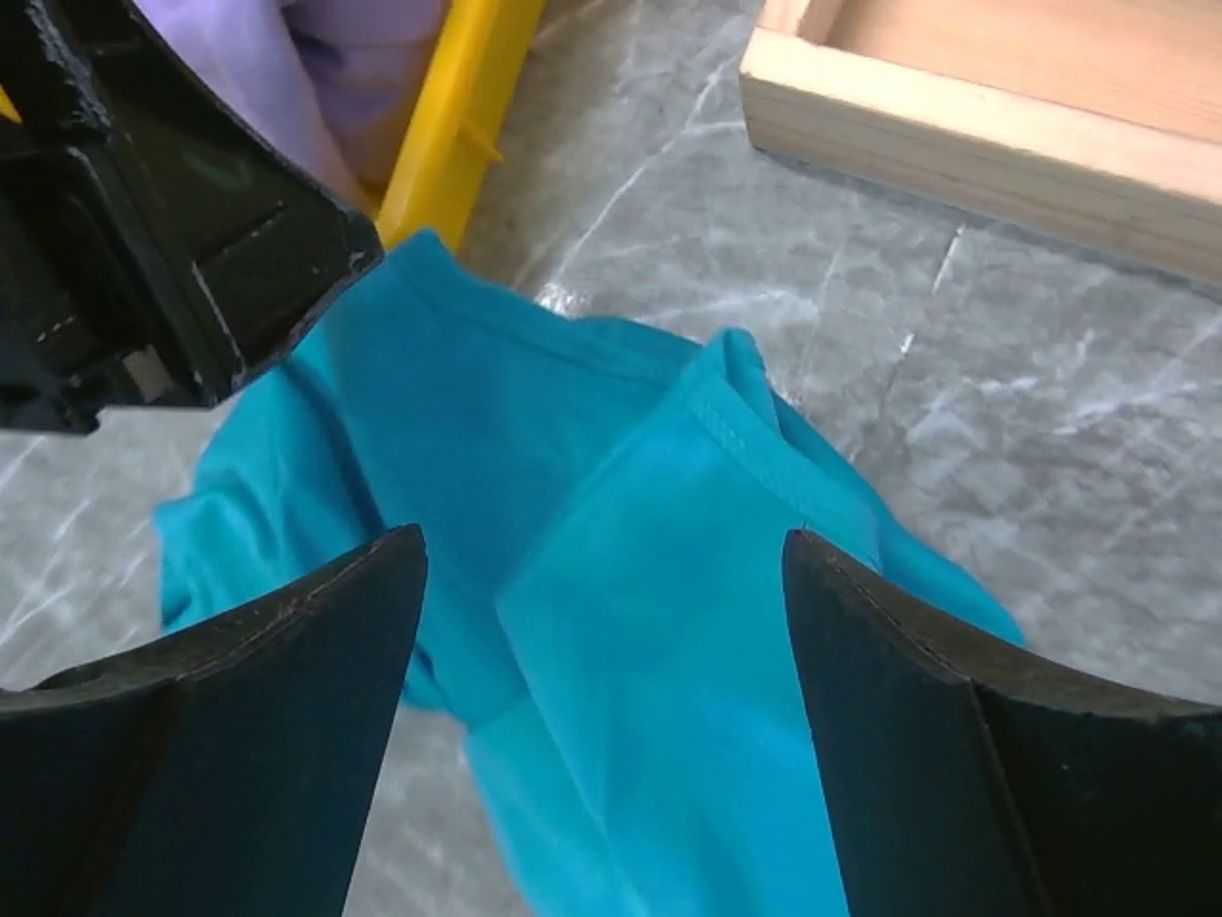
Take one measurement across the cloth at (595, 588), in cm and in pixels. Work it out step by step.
Actual size ~ 15.3 cm
Edge pixels: (470, 751), (764, 370)
Size in pixels = sqrt((764 - 470)**2 + (751 - 370)**2) = 481 px
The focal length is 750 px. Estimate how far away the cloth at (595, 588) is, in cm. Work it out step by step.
Depth = focal length * actual size / size in pixels = 750 * 15.3 / 481 = 23.9 cm
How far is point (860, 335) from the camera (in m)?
0.272
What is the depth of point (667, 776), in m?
0.228
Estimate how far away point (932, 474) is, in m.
0.263
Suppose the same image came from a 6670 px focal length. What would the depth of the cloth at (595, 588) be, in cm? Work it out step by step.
Depth = focal length * actual size / size in pixels = 6670 * 15.3 / 481 = 212.2 cm
